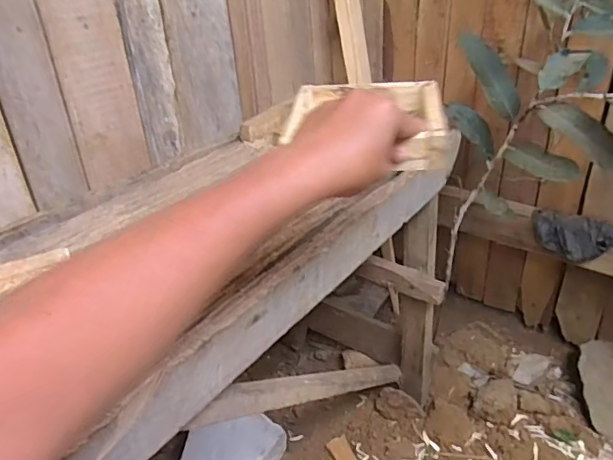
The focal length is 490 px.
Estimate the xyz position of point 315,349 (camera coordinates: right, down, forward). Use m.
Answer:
(0.023, 0.316, 1.296)

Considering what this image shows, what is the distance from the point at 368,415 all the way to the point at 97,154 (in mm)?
763

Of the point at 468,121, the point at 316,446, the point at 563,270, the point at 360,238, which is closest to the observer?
the point at 360,238

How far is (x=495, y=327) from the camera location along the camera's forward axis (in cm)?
132.2

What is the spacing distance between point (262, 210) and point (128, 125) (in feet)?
1.862

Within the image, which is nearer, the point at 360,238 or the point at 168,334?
the point at 168,334

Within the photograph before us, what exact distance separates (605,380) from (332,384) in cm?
67.9

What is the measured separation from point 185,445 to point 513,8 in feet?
3.603

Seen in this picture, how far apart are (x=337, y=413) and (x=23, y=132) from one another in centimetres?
82.9

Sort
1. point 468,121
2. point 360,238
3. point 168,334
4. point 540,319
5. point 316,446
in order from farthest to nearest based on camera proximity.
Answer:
1. point 540,319
2. point 316,446
3. point 468,121
4. point 360,238
5. point 168,334

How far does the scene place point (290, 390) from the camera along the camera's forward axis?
0.654 metres

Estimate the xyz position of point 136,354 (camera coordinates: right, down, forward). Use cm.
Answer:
(-9.7, 7.1, 28.0)

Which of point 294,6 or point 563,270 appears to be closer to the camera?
point 294,6

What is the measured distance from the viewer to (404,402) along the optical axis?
1.052m

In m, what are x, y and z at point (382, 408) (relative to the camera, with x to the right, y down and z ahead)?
(0.166, 0.389, 1.071)

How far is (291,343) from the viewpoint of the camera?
1309 millimetres

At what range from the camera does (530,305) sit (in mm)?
1289

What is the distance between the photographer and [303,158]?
13.73 inches

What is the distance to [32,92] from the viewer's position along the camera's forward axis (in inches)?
26.75

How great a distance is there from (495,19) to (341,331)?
77.2 cm

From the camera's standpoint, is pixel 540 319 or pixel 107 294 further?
pixel 540 319

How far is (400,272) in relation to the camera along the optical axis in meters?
0.950

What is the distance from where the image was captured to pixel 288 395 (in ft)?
2.137
